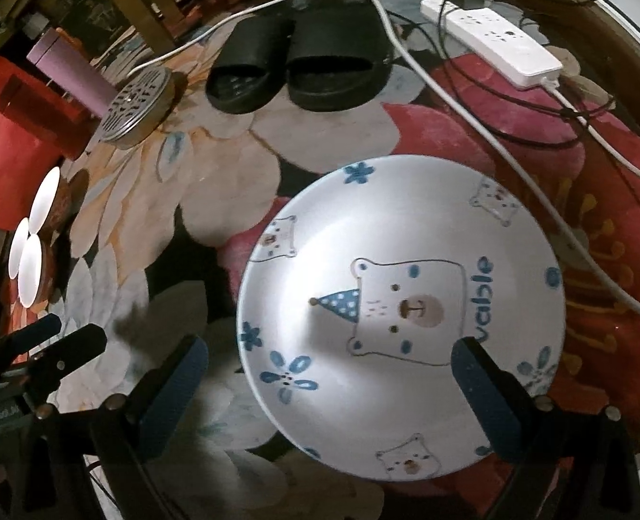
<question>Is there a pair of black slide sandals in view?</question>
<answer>Yes, near the top</answer>
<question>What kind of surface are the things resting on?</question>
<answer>A floral-patterned covering</answer>
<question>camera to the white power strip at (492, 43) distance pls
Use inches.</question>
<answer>8.2 in</answer>
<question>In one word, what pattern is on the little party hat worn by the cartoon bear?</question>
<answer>Dotted</answer>
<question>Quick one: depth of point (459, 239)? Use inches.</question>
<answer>6.5 in</answer>
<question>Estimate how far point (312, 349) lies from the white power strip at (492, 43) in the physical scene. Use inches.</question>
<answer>13.7 in</answer>
